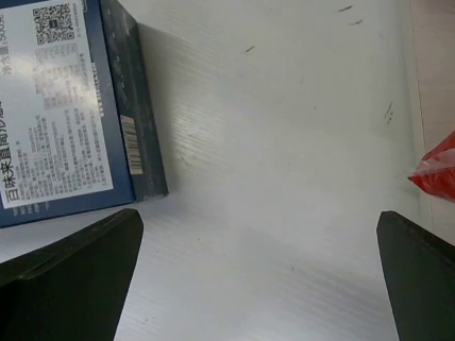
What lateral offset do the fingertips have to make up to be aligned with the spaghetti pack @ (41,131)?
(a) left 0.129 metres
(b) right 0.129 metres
a
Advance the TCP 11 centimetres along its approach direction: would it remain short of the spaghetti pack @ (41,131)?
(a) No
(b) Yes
a
